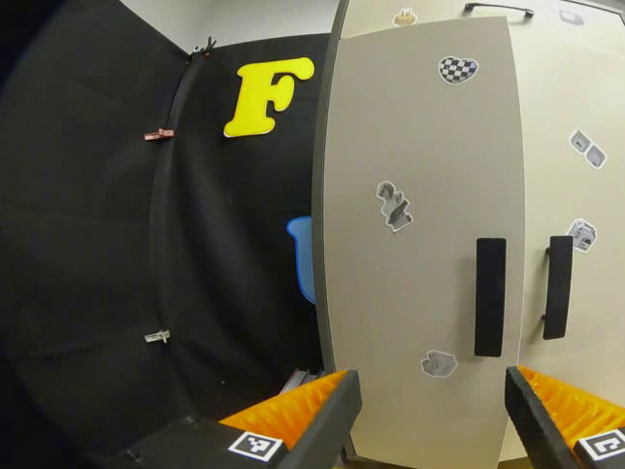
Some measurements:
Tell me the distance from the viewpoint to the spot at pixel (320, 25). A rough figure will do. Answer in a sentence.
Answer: It's roughly 97 cm from the lens.
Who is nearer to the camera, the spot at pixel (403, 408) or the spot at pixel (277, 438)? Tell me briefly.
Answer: Should be the spot at pixel (277, 438).
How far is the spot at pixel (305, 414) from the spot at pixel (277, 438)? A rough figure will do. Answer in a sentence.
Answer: They're about 2 cm apart.
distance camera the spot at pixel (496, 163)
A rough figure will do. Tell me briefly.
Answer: About 28 cm.
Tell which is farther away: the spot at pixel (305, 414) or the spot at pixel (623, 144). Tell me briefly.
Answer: The spot at pixel (623, 144).
